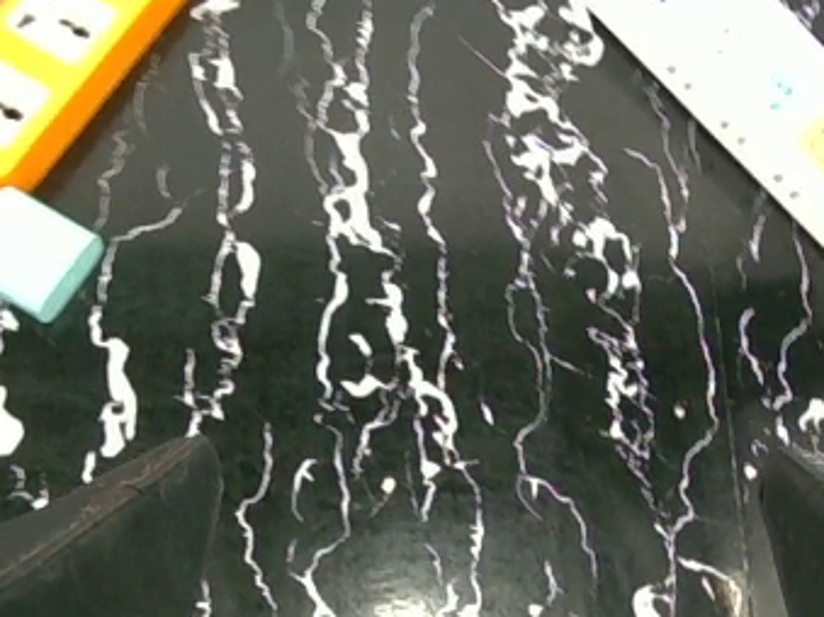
If you had to point to where the orange power strip isn't, would you point left or right of centre?
right
If a hook dragged the orange power strip horizontally until it reached the nearer side edge of the picture, would it move left or right?
left
